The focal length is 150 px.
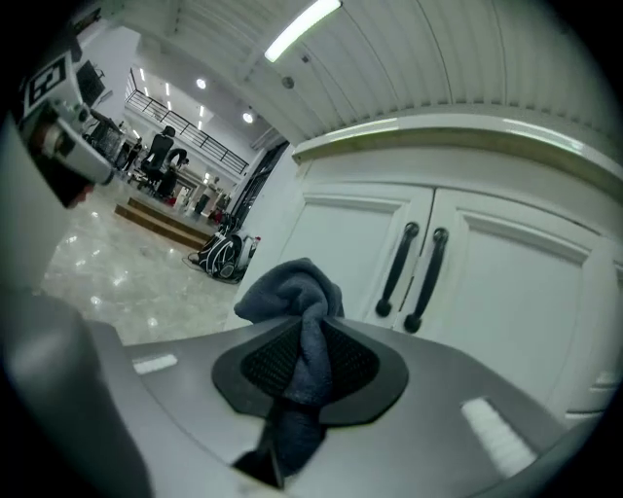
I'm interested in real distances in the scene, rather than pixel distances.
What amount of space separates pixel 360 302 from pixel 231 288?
48.10 inches

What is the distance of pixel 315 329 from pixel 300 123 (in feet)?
10.948

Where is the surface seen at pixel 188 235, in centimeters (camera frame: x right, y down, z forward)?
(-159.3, -12.2, 149.8)

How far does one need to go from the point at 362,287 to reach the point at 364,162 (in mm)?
229

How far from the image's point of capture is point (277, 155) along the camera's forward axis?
4.643 meters

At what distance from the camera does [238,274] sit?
1340 mm

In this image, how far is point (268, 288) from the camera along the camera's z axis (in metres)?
0.104

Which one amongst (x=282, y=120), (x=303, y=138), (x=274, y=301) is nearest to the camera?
(x=274, y=301)

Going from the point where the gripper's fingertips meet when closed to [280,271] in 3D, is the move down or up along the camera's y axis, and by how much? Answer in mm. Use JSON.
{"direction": "up", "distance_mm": 33}

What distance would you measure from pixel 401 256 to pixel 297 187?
295 mm

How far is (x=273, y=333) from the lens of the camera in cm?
7.6

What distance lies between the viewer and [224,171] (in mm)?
5314

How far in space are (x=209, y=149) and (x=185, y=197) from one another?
3054 mm

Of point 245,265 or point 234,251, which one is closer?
point 234,251

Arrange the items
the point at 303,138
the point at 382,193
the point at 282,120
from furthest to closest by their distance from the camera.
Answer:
the point at 303,138, the point at 282,120, the point at 382,193

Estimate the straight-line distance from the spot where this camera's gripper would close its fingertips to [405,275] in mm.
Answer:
124

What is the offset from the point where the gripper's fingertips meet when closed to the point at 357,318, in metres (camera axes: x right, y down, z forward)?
(0.060, 0.039, 0.063)

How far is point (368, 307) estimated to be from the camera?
0.167m

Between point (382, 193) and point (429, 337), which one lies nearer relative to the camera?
point (429, 337)

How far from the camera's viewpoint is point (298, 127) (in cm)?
249.1

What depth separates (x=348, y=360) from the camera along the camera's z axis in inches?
2.92

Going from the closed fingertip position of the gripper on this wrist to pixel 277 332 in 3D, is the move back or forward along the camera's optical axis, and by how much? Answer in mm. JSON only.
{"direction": "back", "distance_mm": 28}

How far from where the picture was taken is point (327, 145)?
11.89 inches

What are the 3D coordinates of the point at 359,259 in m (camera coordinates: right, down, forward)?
(0.062, 0.019, 0.200)

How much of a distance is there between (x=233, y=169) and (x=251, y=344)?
23.981 ft

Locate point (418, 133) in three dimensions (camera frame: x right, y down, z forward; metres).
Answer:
(0.171, -0.187, 0.178)

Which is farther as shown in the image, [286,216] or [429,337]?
[286,216]
